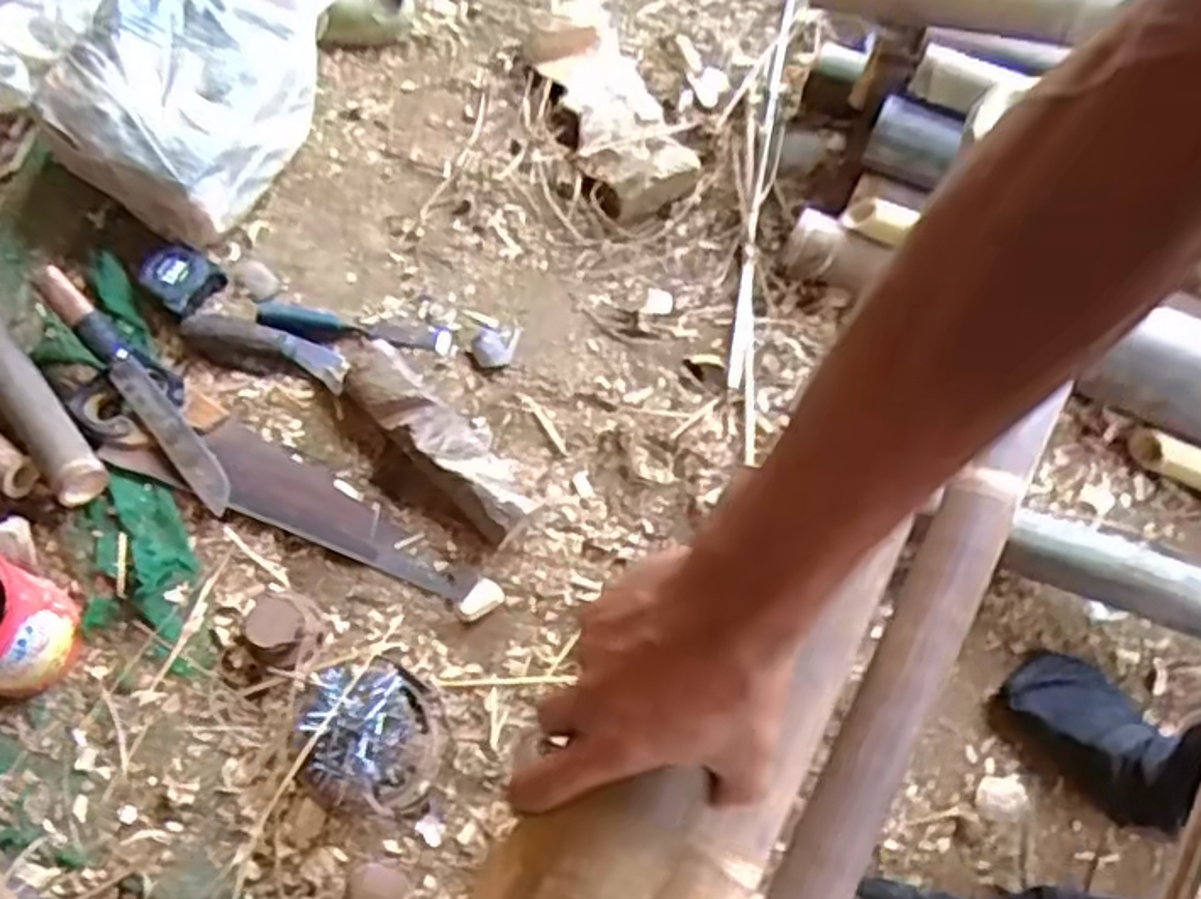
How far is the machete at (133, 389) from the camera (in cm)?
111.4
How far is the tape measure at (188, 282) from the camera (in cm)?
116.7
